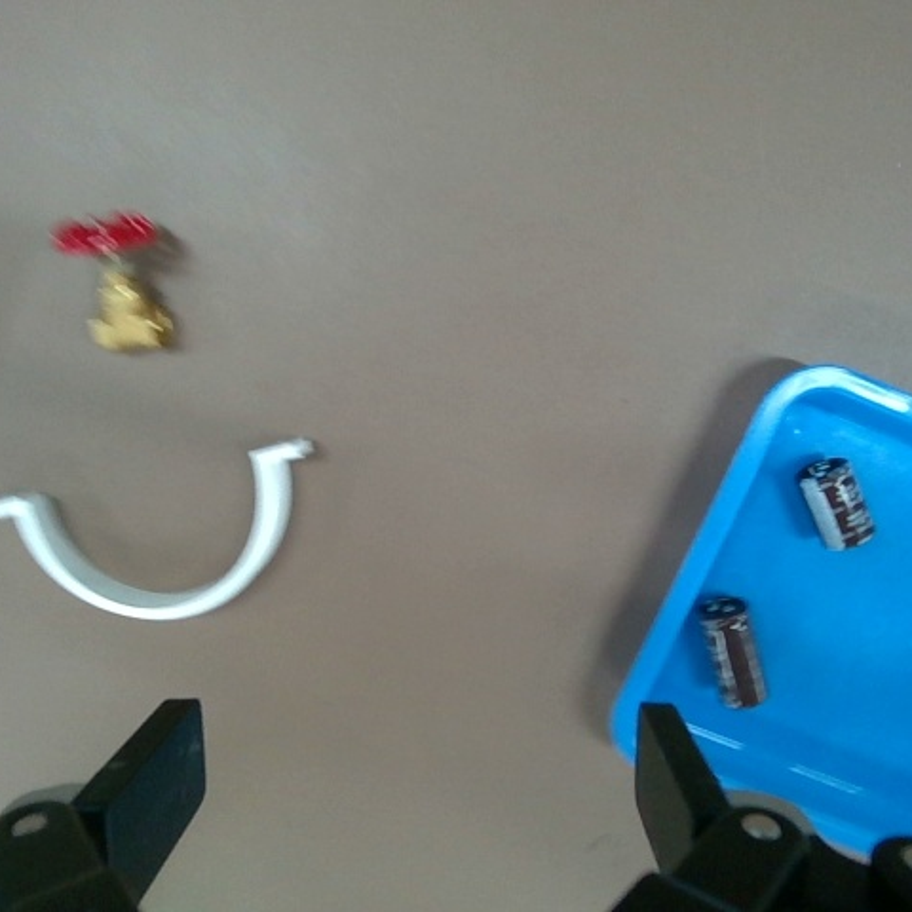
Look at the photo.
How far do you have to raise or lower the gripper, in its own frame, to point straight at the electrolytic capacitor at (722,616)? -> The gripper should go 50 millimeters down.
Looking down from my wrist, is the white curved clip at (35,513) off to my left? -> Yes.
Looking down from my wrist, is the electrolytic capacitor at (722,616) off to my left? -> No.
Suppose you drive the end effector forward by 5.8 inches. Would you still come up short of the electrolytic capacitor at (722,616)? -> Yes.
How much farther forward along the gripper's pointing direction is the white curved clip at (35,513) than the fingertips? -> Roughly 284 millimeters ahead of the tips.
